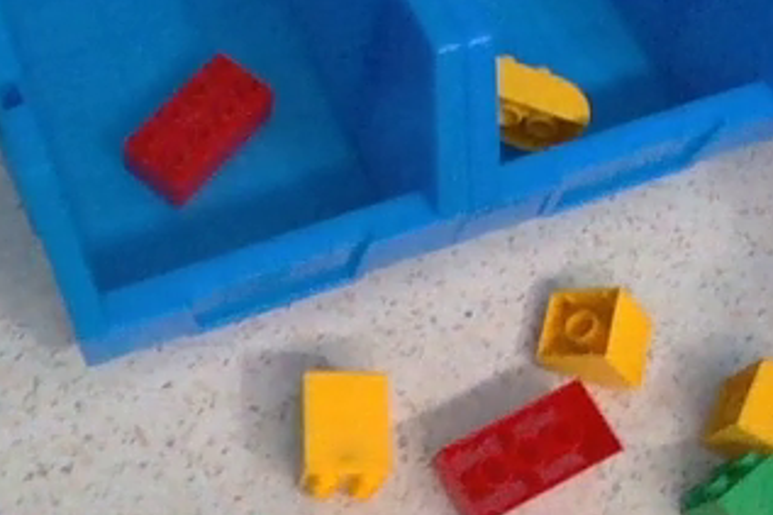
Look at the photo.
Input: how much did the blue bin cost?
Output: i can't tell what it cost from a photo.
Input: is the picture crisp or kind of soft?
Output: it's kind of soft and a bit blurry, without much fine detail.
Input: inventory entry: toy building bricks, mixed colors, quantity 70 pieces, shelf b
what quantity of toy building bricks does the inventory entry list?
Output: 70 pieces
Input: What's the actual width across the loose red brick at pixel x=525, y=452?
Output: 0.031 m
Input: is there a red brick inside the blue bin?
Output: yes, there is
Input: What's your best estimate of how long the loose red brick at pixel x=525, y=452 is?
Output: 0.067 m
